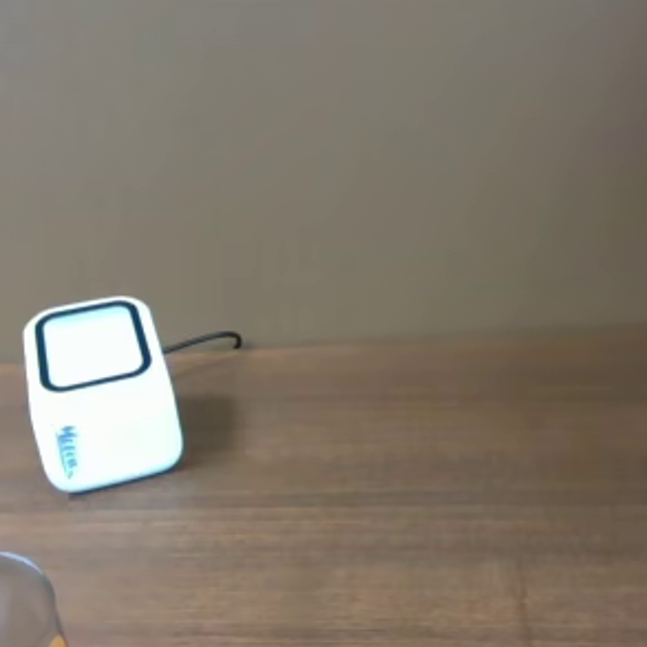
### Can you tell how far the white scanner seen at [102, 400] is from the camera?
I'd say 0.450 meters.

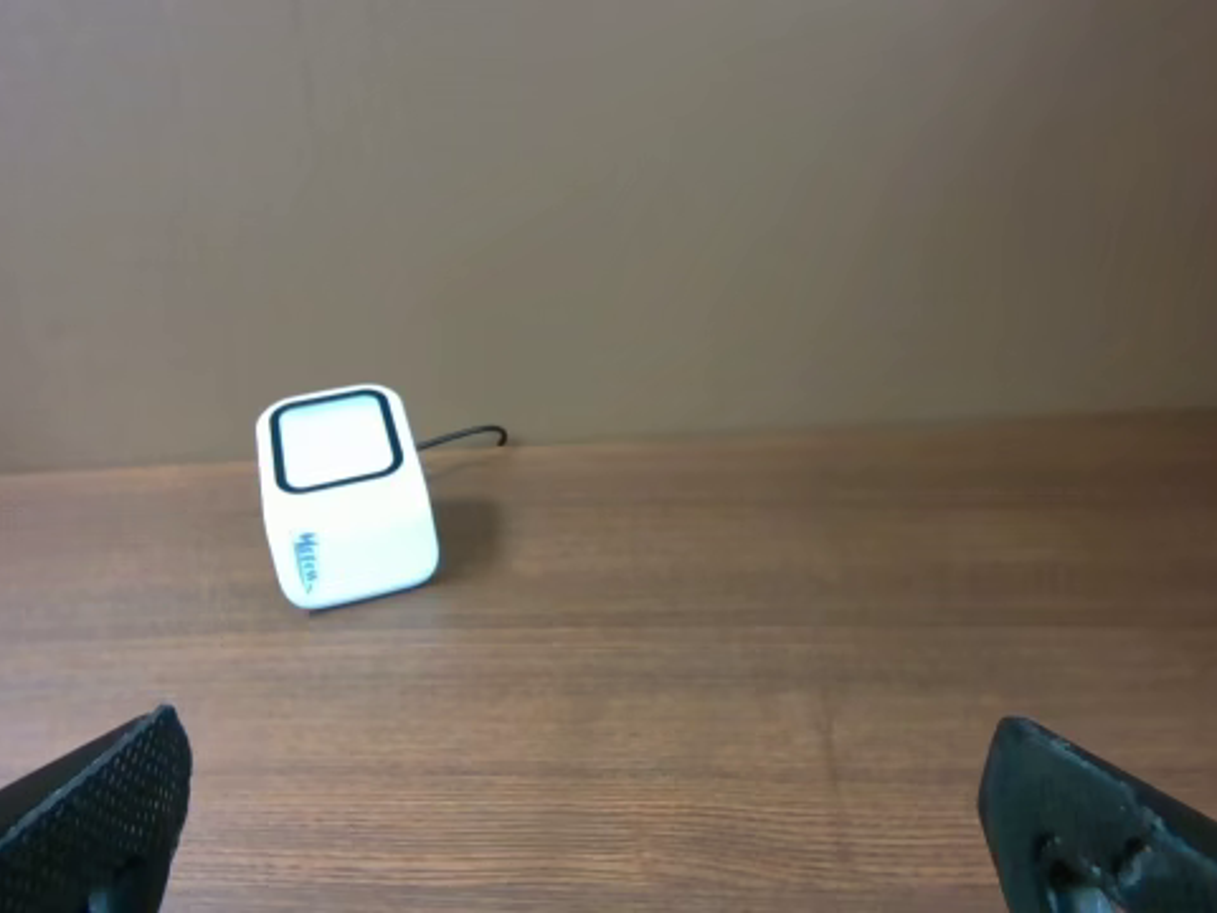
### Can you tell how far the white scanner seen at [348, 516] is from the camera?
I'd say 0.448 meters.

